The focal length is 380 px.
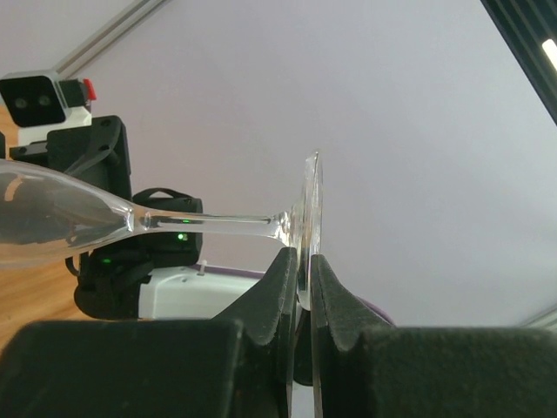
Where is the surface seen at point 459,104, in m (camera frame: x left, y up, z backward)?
(-0.362, 0.210, -0.727)

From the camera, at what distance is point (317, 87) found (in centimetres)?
78.3

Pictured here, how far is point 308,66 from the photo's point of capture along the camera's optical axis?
2.566 feet

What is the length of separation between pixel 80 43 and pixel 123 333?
0.980 m

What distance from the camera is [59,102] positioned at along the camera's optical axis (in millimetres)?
329

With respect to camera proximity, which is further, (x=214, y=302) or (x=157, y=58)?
(x=157, y=58)

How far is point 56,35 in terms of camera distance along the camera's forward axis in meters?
0.785

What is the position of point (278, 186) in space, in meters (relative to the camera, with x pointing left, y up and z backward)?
(-0.003, 0.048, -0.824)

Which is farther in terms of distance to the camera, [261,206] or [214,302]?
[261,206]

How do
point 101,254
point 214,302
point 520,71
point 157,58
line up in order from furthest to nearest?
point 157,58, point 520,71, point 214,302, point 101,254

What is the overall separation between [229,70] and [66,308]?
55.8 centimetres

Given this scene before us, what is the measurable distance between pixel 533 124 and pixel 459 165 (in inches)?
6.29

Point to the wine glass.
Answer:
(216, 223)

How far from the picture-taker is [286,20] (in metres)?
0.781

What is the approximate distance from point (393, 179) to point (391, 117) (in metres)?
0.127

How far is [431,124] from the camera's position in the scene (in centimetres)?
74.3

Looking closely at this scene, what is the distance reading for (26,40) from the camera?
0.757m

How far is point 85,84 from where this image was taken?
0.351 meters
